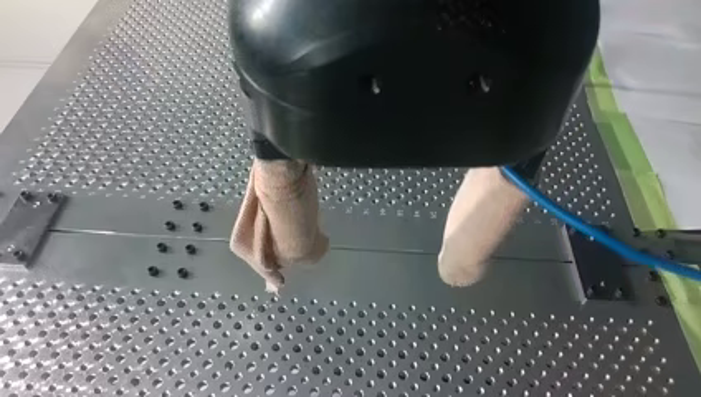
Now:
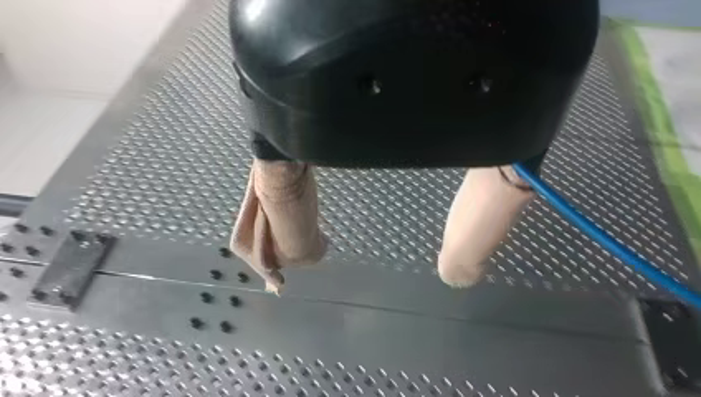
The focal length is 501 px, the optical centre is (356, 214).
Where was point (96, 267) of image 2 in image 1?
[50, 225]
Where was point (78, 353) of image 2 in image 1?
[37, 306]
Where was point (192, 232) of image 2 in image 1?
[144, 187]
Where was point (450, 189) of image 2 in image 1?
hidden
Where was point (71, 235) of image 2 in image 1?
[23, 196]
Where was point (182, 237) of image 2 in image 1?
[135, 192]
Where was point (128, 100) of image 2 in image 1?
[70, 61]
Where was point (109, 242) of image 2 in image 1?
[62, 201]
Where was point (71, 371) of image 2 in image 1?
[32, 323]
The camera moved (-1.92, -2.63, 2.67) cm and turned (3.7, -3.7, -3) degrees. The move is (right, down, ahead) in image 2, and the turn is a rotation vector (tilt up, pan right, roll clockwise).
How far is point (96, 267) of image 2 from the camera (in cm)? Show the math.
Same point in image 1: (50, 225)
Lens distortion: small
With the camera's turn undone = (50, 225) rotated by (-3.7, 3.7, 3) degrees = (91, 242)
Parallax in y = 242 - 267 = -25 px
Pixels from centre = 242 - 214 = 28 px
Depth = (focal length · move down - pixels from centre · move ahead) / parallax = (501 · (-2.63) - 28 · 2.67) / (-25) = (-1317.63 - 74.76) / (-25) = -1392.39 / (-25) = 55.7 cm
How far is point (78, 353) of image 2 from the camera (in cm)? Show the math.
Same point in image 1: (37, 306)
Lens distortion: small
With the camera's turn undone = (37, 306) rotated by (-3.7, 3.7, 3) degrees = (72, 320)
Parallax in y = 320 - 353 = -33 px
Pixels from centre = 320 - 214 = 106 px
Depth = (focal length · move down - pixels from centre · move ahead) / parallax = (501 · (-2.63) - 106 · 2.67) / (-33) = (-1317.63 - 283.02) / (-33) = -1600.65 / (-33) = 48.5 cm
